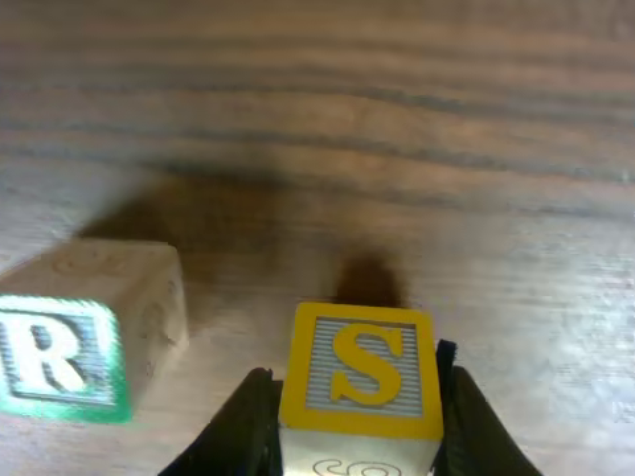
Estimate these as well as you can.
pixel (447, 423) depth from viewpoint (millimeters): 73
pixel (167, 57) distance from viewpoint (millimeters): 94
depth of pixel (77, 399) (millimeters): 90
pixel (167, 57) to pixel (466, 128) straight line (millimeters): 67
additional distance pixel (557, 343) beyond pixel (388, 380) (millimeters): 26
